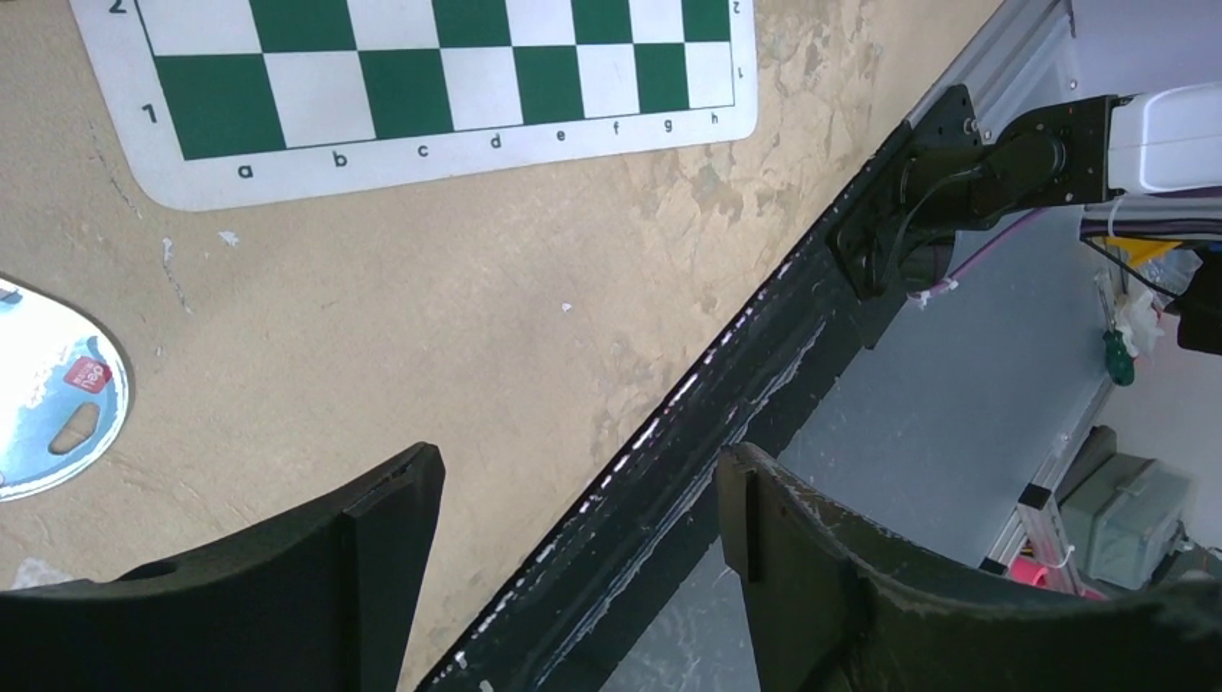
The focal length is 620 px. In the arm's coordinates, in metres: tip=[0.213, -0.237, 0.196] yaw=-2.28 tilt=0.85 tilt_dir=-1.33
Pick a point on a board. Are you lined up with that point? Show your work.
Board: at (286, 100)
Where the gripper would land if it went straight down: (391, 348)
Error right in the image ≈ -0.039 m
Error up in the image ≈ 0.109 m
Image right, in the arm's axes = (cos(yaw), sin(yaw)) = (cos(-2.28), sin(-2.28)) = (-0.651, -0.759)
Image up, in the arm's axes = (-sin(yaw), cos(yaw)) = (0.759, -0.651)
Move = error right × image right + error up × image up = -0.039 × (-0.651, -0.759) + 0.109 × (0.759, -0.651) = (0.108, -0.041) m
Target = tip + move = (0.213, -0.237) + (0.108, -0.041) = (0.321, -0.278) m
Length of the move = √(0.108² + (-0.041)²) = 0.116 m
Lined up (within 0.02 m)? 0.116 ≥ 0.02, so no
